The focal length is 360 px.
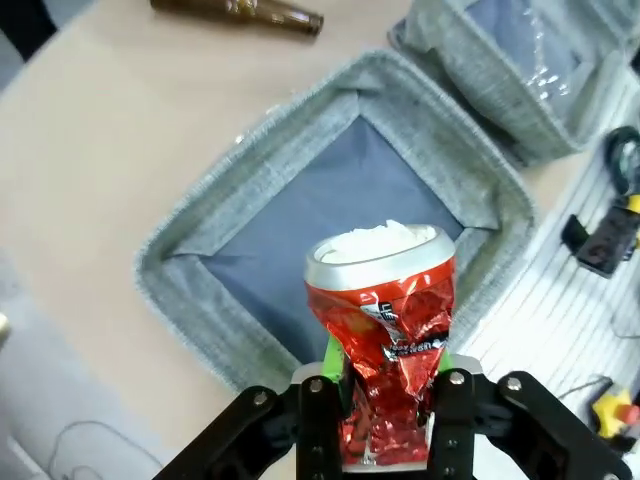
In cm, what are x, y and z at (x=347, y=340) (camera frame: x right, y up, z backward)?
(0.8, -2.9, -10.7)

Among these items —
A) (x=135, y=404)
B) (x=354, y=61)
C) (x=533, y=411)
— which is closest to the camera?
(x=533, y=411)

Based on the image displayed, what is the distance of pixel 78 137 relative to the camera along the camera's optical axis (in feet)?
1.04

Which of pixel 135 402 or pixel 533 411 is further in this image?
pixel 135 402

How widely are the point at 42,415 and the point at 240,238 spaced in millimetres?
327

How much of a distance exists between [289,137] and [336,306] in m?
0.24

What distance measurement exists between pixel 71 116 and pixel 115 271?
18.3 centimetres

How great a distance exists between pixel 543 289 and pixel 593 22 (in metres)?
0.43

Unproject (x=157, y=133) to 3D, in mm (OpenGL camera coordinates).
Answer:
(-162, 111, -325)

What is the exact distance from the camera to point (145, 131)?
0.32 m

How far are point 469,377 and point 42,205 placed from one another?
0.41 m

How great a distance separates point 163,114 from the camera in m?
0.33

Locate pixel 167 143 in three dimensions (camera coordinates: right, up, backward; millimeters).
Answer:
(-150, 100, -326)

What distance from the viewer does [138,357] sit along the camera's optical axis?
1.020 ft

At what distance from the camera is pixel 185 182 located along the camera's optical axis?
32.6cm

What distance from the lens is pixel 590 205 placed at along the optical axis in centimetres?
53.4

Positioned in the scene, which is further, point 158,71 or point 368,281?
point 158,71

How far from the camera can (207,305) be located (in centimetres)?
29.7

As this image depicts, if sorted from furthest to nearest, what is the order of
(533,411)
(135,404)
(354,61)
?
(135,404) → (354,61) → (533,411)

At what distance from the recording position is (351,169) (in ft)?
1.11

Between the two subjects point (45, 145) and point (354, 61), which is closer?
point (354, 61)

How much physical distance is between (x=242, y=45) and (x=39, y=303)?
351 millimetres

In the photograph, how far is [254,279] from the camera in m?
0.32
